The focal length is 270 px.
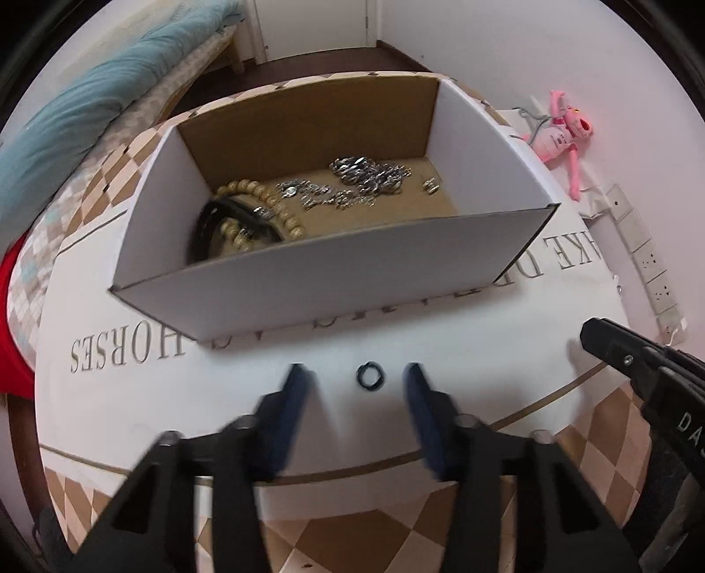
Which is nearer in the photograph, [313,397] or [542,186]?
[542,186]

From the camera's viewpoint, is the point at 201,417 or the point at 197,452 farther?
the point at 201,417

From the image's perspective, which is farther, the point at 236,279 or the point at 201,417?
the point at 201,417

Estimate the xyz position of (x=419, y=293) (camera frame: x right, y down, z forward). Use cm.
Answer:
(3.2, -0.3, 13.2)

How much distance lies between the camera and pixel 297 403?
0.330 feet

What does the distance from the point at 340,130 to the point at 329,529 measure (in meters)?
0.23

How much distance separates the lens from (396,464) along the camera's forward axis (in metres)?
0.11

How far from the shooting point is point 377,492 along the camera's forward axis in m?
0.10

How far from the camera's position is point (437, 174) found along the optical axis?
0.582ft

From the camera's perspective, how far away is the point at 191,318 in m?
0.10

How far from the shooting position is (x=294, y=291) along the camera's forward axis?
10.3 centimetres

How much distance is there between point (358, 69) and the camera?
1191 mm

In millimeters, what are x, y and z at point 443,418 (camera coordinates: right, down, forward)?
(30, 40, 80)

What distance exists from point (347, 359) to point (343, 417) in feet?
0.09

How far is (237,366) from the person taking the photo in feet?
0.42

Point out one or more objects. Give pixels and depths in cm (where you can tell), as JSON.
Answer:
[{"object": "white printed cloth", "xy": [441, 335], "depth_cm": 13.4}, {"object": "black band", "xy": [207, 225]}, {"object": "open white cardboard box", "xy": [309, 273], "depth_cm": 9.3}, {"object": "small dark ring", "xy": [368, 374]}]

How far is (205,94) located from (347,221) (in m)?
1.92

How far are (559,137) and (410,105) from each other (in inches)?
25.96
